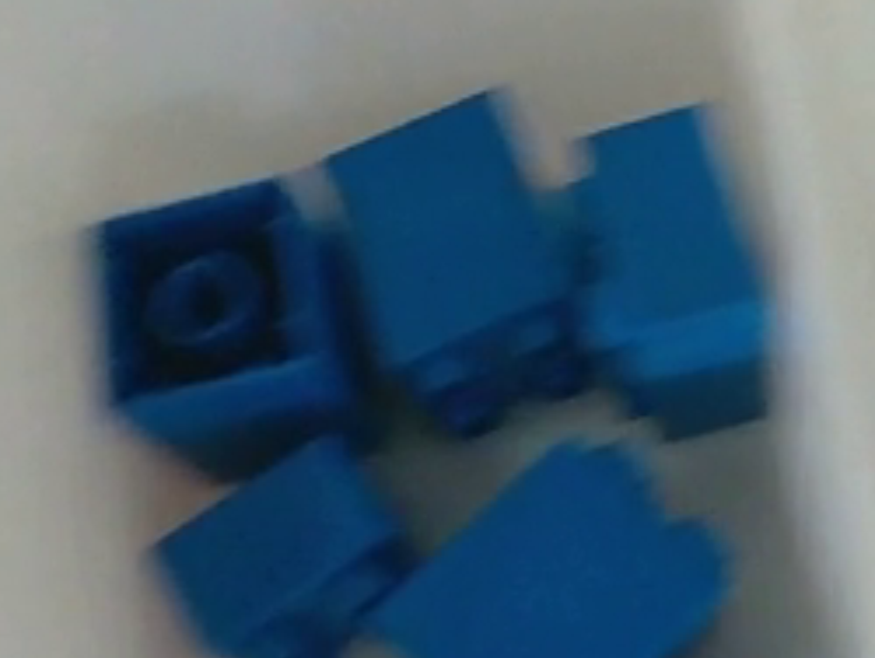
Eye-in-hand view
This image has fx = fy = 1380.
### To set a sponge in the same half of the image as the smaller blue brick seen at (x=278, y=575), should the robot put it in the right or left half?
Left.

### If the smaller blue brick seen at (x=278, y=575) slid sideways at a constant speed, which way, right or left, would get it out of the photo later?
Right.

